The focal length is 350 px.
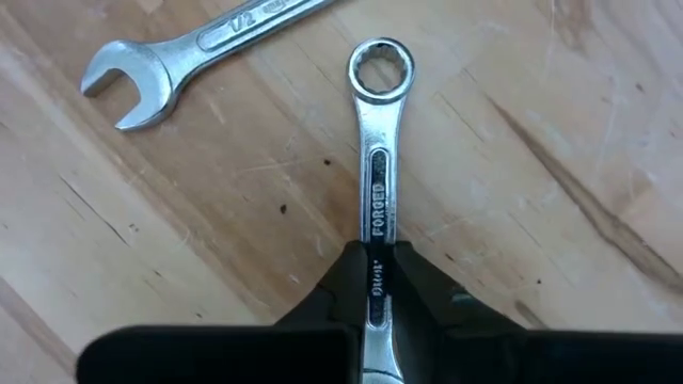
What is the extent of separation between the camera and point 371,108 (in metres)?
0.103

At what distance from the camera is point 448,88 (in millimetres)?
107

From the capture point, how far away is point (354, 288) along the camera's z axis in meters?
0.071

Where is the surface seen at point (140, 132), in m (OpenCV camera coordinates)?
(-0.062, -0.019, 0.105)

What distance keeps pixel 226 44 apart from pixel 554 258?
12.2cm

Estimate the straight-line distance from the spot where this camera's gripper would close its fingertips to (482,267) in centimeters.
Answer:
3.5

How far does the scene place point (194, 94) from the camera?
0.105 meters

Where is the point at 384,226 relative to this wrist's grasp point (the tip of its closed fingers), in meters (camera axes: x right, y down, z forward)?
(0.002, -0.009, -0.005)

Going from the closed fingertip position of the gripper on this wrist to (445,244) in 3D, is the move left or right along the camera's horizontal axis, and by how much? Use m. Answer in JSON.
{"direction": "right", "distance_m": 0.022}

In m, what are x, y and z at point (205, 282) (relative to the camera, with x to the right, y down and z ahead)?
(-0.043, 0.028, 0.107)

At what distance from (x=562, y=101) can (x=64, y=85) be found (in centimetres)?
15.5

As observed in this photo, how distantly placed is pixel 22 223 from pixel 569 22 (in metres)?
0.181

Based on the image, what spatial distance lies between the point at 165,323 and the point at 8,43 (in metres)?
0.097

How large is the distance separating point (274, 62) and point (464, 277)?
0.296ft

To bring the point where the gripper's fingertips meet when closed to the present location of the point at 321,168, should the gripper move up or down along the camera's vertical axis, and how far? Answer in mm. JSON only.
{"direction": "up", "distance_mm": 27}

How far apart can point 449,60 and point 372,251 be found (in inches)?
2.52

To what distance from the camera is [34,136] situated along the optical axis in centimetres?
10.3

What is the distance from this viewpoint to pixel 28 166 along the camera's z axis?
0.104 meters

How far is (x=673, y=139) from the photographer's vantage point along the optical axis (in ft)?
0.363

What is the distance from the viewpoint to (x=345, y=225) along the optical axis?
0.108m

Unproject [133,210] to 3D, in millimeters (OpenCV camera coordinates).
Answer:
(-64, 5, 105)

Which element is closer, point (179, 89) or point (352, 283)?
point (352, 283)

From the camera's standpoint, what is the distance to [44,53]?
103mm

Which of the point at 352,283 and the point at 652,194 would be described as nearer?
the point at 352,283
